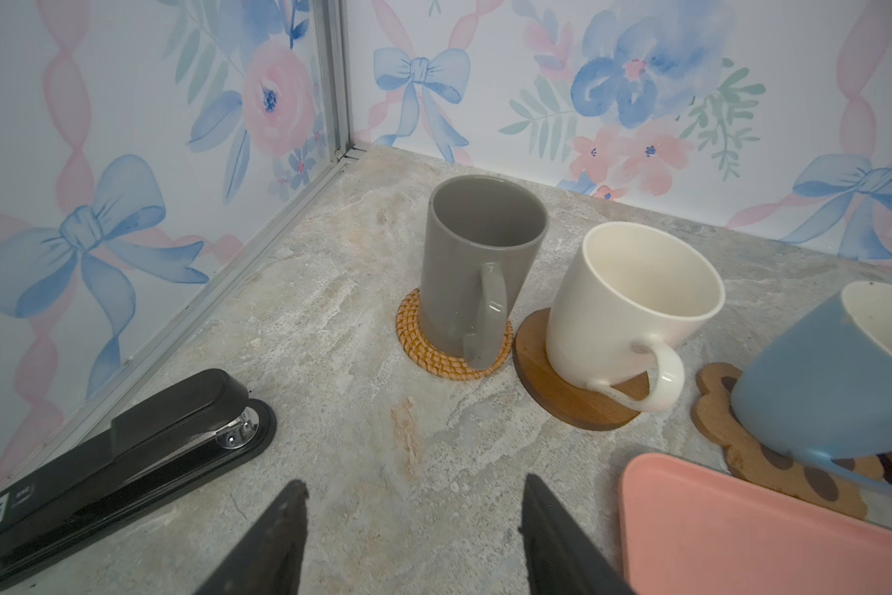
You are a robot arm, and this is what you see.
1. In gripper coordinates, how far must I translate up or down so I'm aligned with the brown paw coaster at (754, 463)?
The TCP, moving up or down in the end effector's frame to center on the brown paw coaster at (754, 463), needs to go 11.4 centimeters down.
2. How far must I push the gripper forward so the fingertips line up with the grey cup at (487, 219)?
Measured along the approach axis, the fingertips are short of the grey cup at (487, 219) by 19.2 centimeters.
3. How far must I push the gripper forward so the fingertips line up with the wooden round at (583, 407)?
Measured along the approach axis, the fingertips are short of the wooden round at (583, 407) by 12.8 centimeters.
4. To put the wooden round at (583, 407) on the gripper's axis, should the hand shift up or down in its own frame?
In the gripper's frame, pointing straight at the wooden round at (583, 407) requires the gripper to move down.
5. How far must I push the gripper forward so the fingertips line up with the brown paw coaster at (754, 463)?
Measured along the approach axis, the fingertips are short of the brown paw coaster at (754, 463) by 10.0 centimeters.
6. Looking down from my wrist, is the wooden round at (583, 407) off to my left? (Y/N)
N
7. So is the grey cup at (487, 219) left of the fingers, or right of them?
With respect to the fingers, the grey cup at (487, 219) is located on the right.
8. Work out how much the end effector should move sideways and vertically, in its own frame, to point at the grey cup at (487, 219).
The in-plane displacement from the gripper axis to the grey cup at (487, 219) amounts to 5.9 centimeters right and 2.5 centimeters up.
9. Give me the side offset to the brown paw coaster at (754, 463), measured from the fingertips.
Centering the tool tip on the brown paw coaster at (754, 463) calls for a sideways translation of 24.6 centimeters right.
